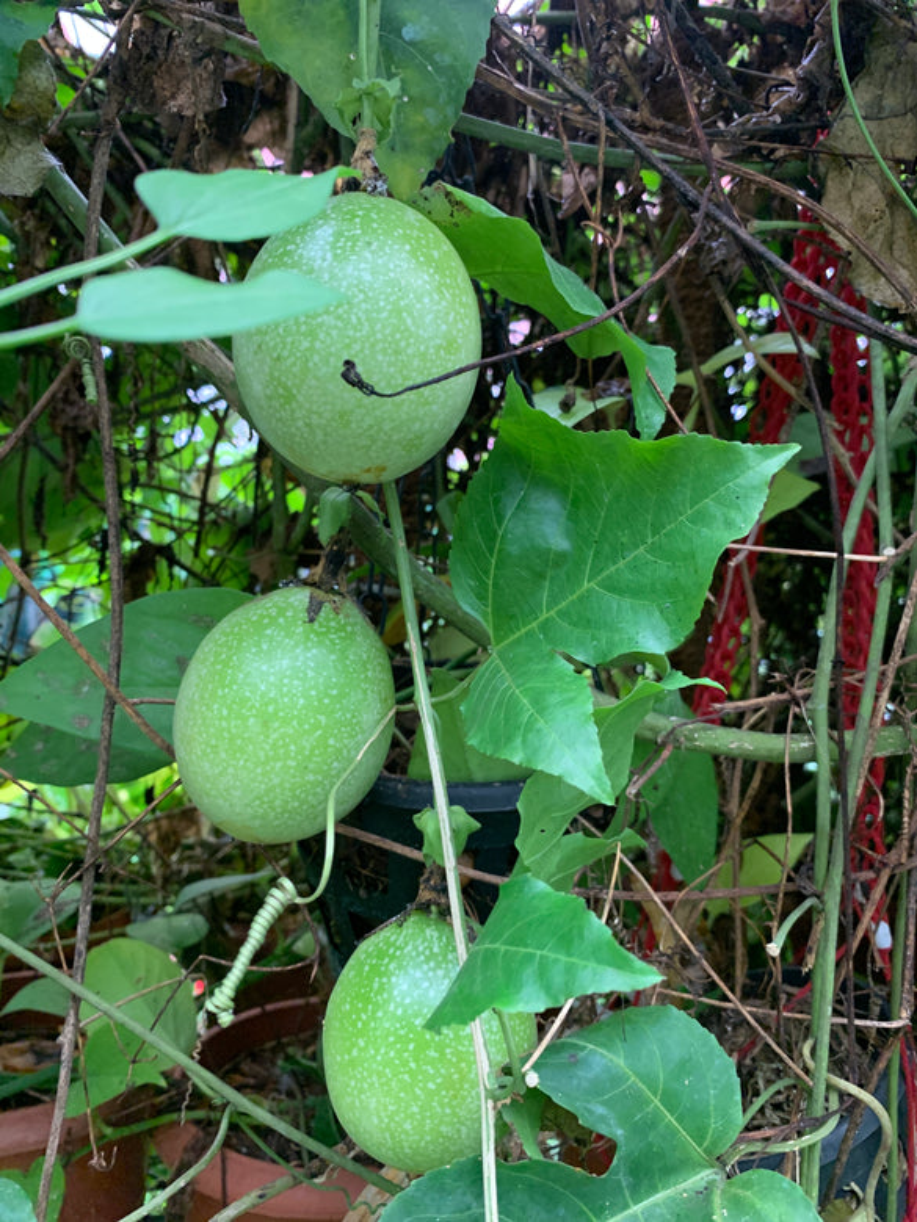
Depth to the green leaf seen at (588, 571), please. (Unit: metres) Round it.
0.41 metres
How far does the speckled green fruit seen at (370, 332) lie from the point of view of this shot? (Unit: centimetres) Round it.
37 centimetres
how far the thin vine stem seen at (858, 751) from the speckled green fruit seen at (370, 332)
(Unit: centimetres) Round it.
22 centimetres
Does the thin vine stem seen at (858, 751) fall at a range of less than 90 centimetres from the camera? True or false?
true
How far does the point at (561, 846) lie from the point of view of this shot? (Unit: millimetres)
394 millimetres
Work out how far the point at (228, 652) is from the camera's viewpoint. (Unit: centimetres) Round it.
41 centimetres
